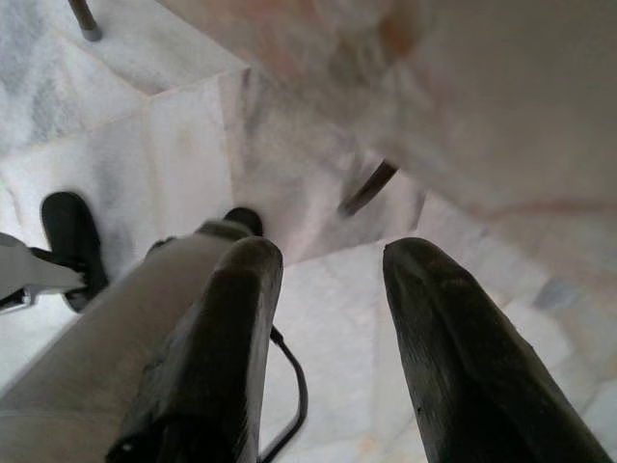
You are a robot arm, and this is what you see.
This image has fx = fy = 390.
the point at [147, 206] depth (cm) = 62.0
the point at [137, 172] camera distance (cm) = 61.3
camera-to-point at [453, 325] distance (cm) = 6.4
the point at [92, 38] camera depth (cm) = 58.2
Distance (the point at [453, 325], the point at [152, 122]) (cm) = 62.7
